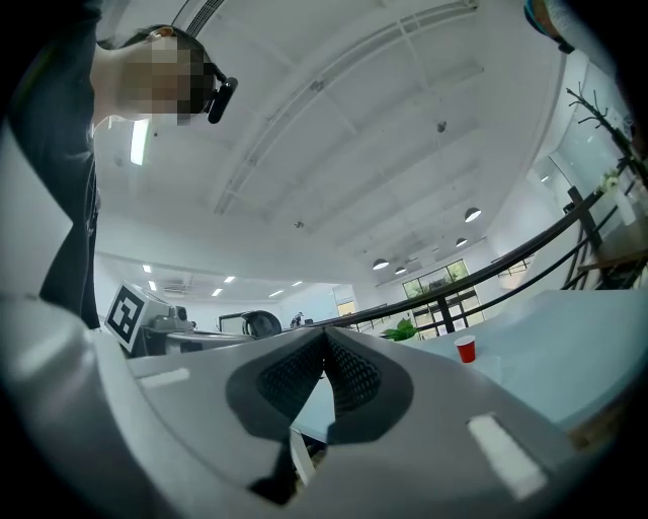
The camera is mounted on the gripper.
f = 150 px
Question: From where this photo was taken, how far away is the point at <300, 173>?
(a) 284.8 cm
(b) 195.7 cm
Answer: (a) 284.8 cm

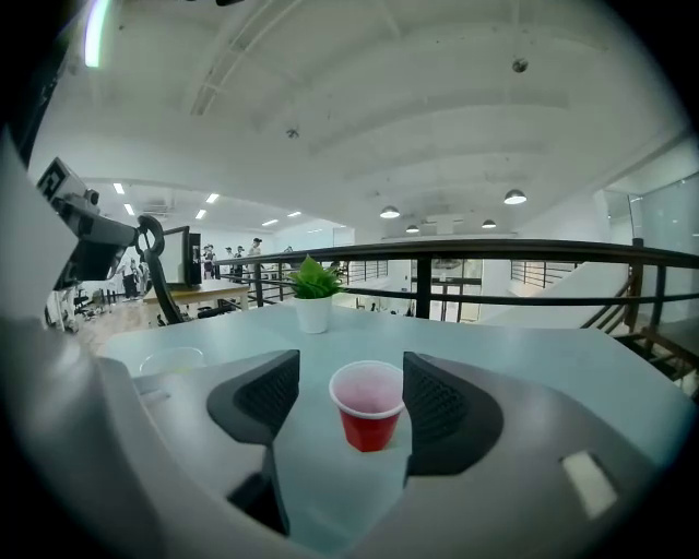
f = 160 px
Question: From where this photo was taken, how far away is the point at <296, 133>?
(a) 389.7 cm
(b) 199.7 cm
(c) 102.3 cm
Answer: (b) 199.7 cm

